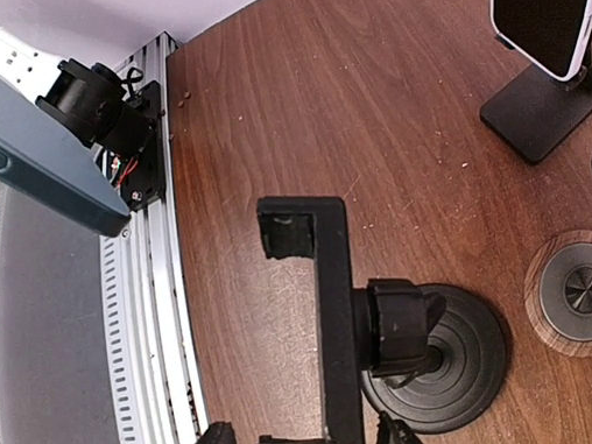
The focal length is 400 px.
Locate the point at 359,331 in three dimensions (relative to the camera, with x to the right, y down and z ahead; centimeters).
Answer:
(1.5, 2.6, 9.2)

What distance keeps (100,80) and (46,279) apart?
1.027 feet

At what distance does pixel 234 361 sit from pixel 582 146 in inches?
13.96

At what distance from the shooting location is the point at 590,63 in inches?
9.64

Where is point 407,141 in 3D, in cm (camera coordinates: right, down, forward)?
(9.8, -7.1, 33.6)

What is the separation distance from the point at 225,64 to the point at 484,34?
31.3cm

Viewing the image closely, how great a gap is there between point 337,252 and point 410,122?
277 millimetres

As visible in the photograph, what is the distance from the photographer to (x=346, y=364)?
0.084 m

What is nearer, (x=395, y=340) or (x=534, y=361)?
(x=395, y=340)

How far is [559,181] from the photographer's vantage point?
266mm

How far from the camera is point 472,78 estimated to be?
0.327 m

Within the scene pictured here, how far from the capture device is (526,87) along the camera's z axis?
0.292 meters

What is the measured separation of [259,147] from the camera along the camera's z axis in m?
0.405

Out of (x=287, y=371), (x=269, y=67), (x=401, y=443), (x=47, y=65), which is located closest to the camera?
(x=401, y=443)

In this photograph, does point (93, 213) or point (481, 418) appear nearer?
point (93, 213)

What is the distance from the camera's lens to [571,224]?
9.94 inches

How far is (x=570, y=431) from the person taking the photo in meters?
0.206

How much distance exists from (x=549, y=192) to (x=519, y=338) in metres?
0.116

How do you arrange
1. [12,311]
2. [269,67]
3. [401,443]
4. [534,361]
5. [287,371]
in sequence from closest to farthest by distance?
[401,443] < [534,361] < [287,371] < [269,67] < [12,311]

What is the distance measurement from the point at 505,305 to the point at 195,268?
0.944ft

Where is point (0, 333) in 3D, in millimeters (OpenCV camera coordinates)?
(-506, 189, 528)

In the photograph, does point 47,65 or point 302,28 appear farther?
point 302,28

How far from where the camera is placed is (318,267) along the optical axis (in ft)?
0.316
